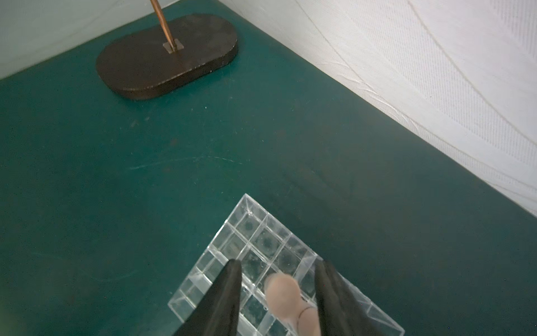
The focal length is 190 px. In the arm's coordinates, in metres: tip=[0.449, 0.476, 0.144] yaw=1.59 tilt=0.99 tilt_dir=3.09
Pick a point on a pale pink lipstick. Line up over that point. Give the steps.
Pale pink lipstick: at (282, 293)
Spot straight below the gripper: (263, 275)
Offset right in the picture ≈ 0.005 m
Offset up in the picture ≈ -0.009 m
Picture right, in the arm's axes = (cos(yaw), sin(yaw)) = (cos(1.59), sin(1.59)) = (-0.019, 1.000)
Picture up, in the arm's axes = (-sin(yaw), cos(yaw)) = (-1.000, -0.019)
Move = offset right × picture right + offset up × picture up = 0.005 × (-0.019, 1.000) + (-0.009) × (-1.000, -0.019) = (0.009, 0.005) m
Goal = tip + move = (0.449, 0.476) + (0.009, 0.005) = (0.458, 0.481) m
Distance to move = √(0.009² + 0.005²) = 0.010 m
Lined up before the move (within 0.02 m)? 0.010 < 0.02, so yes
